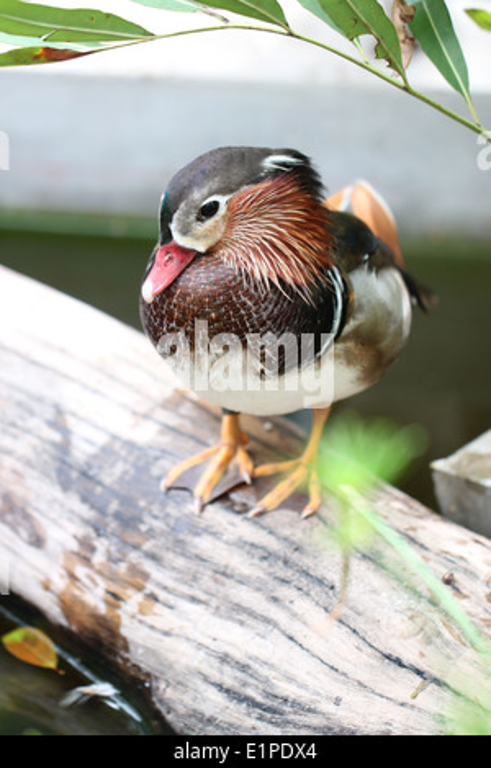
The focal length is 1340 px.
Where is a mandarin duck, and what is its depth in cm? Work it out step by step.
Position in the image: (272, 301)
Opposite edges: (272, 151), (275, 507)
Size in the image = √((275 - 272)² + (507 - 151)²) = 356 px
Real size ≈ 23.0 cm
Distance = focal length · real size / size in the image = 1340 · 23.0 / 356 = 86.6 cm
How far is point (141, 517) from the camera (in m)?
0.977
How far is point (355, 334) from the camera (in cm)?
91.4
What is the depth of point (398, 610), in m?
0.876
